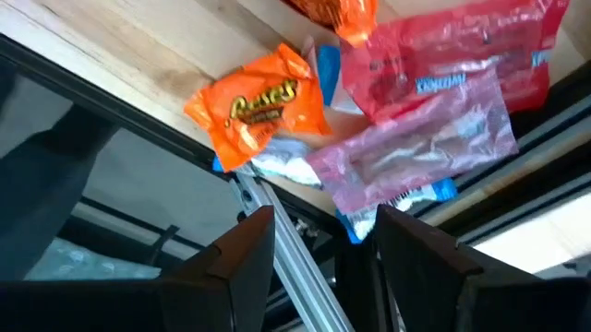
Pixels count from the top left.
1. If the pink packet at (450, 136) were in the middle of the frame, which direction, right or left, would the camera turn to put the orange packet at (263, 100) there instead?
left
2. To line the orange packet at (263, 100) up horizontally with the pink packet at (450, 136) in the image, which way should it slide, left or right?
right
